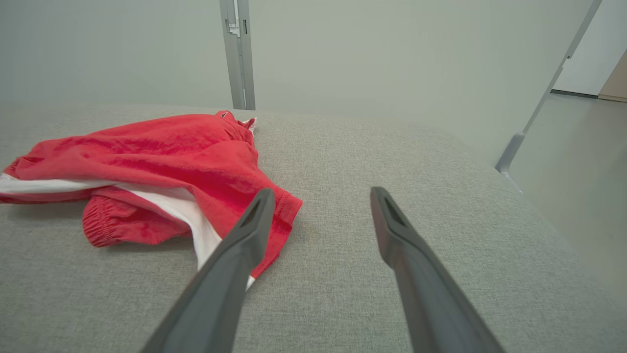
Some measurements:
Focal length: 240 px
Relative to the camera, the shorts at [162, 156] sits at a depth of 21.6cm.
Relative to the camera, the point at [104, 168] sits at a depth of 19.6cm.
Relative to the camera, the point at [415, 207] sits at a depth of 27.8cm.
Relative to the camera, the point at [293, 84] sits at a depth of 77.2cm.
